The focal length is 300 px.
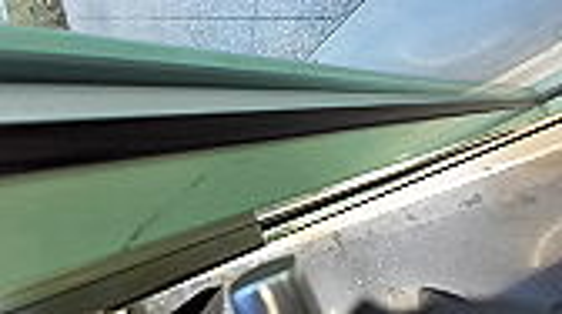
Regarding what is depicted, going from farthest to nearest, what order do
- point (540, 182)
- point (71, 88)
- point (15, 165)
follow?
point (540, 182) → point (71, 88) → point (15, 165)

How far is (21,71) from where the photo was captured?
0.104m

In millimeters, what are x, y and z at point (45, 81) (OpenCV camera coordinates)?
(-85, -27, 109)

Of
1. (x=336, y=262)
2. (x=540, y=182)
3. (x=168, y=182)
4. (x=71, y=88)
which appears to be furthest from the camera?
(x=336, y=262)

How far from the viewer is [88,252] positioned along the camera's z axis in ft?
0.421

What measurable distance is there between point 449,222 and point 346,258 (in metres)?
0.457

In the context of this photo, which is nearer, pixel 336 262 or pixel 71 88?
pixel 71 88

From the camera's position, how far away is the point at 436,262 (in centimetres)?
96.2

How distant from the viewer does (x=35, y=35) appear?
0.106 m

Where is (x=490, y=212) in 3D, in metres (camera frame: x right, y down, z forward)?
(0.578, 0.151, 0.837)

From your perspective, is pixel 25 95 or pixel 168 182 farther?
pixel 168 182

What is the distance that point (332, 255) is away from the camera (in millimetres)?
1289

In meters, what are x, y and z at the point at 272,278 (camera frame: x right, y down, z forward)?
(-0.004, 0.058, 0.145)

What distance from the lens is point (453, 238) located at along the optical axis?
0.917m

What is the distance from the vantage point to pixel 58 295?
0.448 ft

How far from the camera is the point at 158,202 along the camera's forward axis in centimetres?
13.7

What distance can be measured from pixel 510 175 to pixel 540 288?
0.301 m

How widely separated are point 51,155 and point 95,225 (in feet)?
0.124

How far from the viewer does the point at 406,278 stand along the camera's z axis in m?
1.047

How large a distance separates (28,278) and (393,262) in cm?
112.9

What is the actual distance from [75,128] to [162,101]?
36 millimetres

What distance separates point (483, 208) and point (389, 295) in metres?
0.475

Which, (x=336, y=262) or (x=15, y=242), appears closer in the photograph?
(x=15, y=242)
